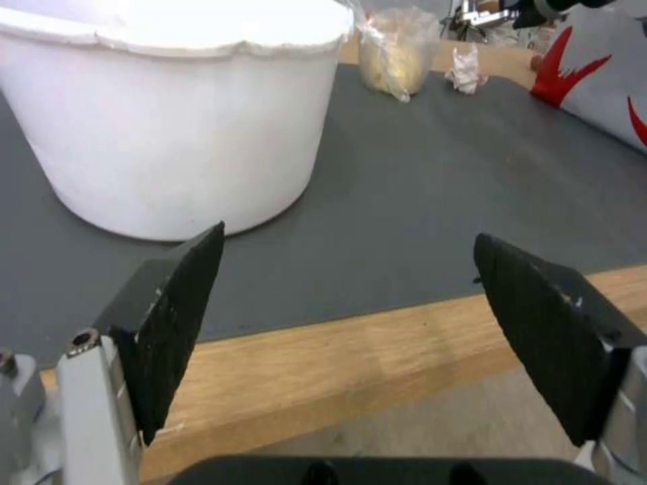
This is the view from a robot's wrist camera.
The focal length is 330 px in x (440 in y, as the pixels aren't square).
1. Camera distance of the spot at pixel (203, 331)? (Unit: cm) A rough figure will do. Tell me briefly.
Close to 16 centimeters.
2. depth of the spot at pixel (181, 182)
(Unit: cm) A rough figure will do. Tell me briefly.
17 centimeters.
3. Is the spot at pixel (414, 74) nearer the camera than the spot at pixel (639, 349) is?
nope
4. Which is at a greater distance from the camera, the spot at pixel (600, 131) or the spot at pixel (574, 156)? Answer in a sentence.
The spot at pixel (600, 131) is farther.
